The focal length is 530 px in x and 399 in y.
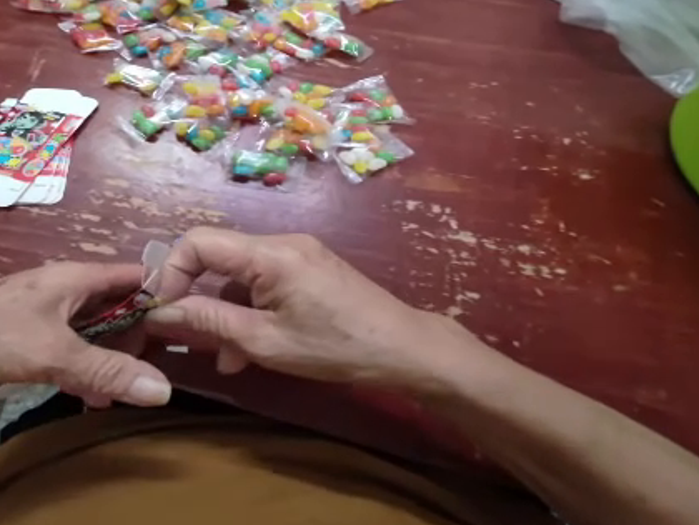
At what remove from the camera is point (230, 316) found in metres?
0.240

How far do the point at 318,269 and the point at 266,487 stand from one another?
0.458ft

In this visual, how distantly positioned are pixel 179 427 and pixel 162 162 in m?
0.224

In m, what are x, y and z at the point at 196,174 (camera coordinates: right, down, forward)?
(-0.112, -0.084, 0.370)

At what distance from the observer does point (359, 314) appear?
235 millimetres

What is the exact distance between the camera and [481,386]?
0.793 ft

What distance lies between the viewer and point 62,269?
0.744ft

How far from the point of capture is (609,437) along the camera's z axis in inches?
10.26

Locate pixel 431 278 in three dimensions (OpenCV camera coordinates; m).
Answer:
(0.049, 0.010, 0.390)

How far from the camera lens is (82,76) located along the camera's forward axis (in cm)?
37.0

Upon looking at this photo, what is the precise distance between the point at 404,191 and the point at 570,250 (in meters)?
0.123

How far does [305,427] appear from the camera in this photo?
33.8 centimetres

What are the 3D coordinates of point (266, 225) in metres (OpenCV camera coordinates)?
(-0.060, -0.034, 0.374)

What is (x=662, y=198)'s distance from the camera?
46.8 centimetres

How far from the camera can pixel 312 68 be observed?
430 millimetres
